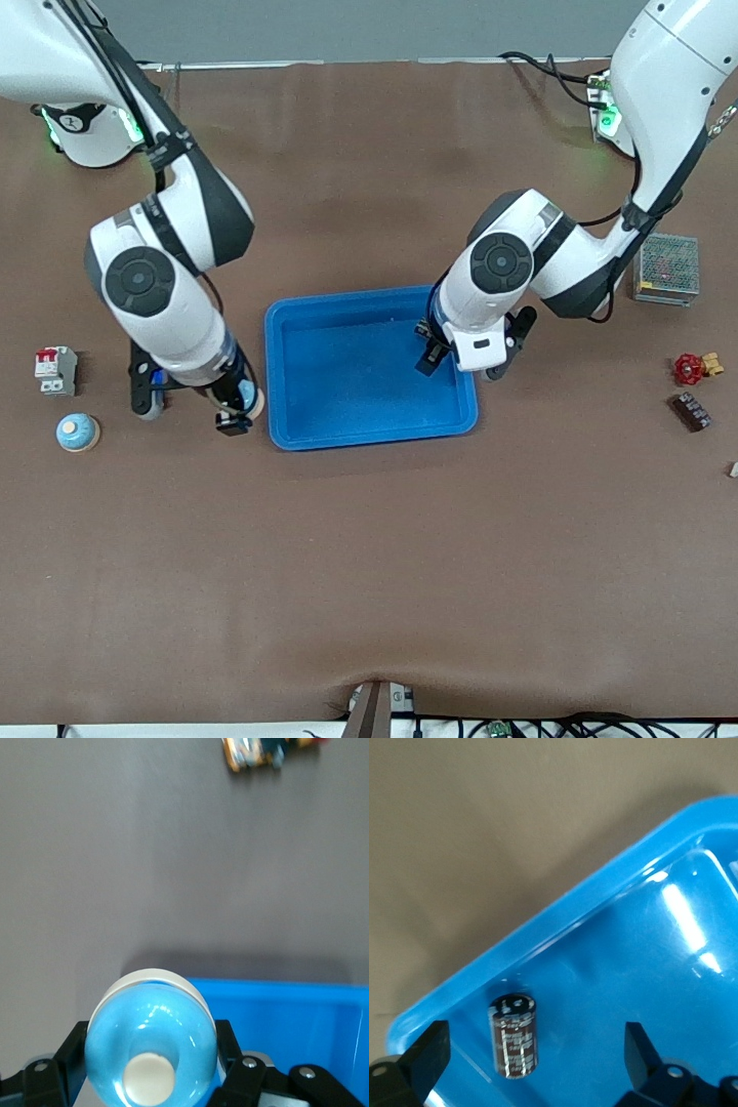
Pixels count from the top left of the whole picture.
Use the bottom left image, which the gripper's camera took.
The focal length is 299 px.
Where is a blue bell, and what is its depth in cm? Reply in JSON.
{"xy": [151, 1045], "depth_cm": 11.6}
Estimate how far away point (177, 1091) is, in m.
0.120
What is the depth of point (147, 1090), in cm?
11.1
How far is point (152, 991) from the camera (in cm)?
13.0
